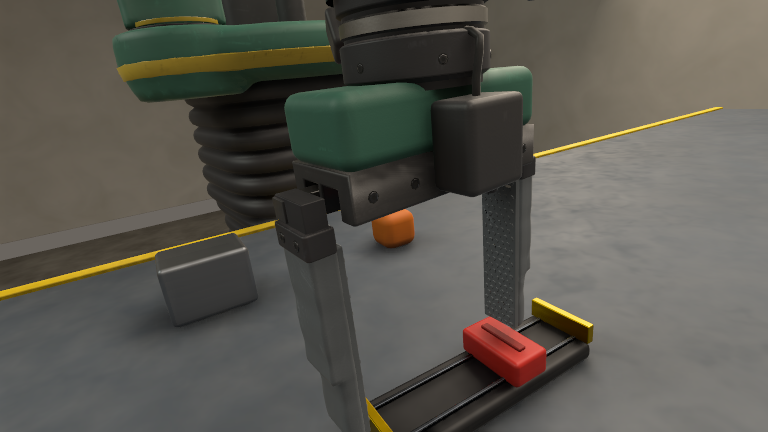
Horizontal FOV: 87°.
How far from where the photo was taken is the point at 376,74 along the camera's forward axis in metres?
0.152

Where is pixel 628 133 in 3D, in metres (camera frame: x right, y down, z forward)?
(0.644, -0.217, 1.060)

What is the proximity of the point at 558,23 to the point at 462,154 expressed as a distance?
3633 mm

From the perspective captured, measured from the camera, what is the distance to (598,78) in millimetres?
3010

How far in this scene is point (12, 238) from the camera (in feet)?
12.083

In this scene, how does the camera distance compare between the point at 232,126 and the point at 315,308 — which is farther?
the point at 232,126

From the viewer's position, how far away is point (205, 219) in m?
3.738

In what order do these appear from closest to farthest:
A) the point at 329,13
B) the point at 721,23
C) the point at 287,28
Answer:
1. the point at 329,13
2. the point at 287,28
3. the point at 721,23

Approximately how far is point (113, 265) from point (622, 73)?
3.279 meters

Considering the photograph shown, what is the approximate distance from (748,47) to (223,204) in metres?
2.917

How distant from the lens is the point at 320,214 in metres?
0.150

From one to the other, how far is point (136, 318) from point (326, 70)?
0.428 meters

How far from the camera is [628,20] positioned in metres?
2.737

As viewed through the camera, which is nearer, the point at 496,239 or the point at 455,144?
the point at 455,144

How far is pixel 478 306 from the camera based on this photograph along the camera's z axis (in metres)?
0.357

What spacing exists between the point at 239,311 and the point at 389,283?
0.150 metres

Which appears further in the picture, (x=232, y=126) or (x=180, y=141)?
(x=180, y=141)

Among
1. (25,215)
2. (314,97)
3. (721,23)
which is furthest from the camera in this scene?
(25,215)

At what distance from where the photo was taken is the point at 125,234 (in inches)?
139.82

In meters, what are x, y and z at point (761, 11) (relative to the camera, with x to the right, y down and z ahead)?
(2.032, -1.101, 2.168)

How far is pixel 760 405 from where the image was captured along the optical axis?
0.757 feet

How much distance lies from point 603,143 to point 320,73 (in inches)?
28.07

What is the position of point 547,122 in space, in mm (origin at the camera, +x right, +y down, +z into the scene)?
(1414, -809, 3483)
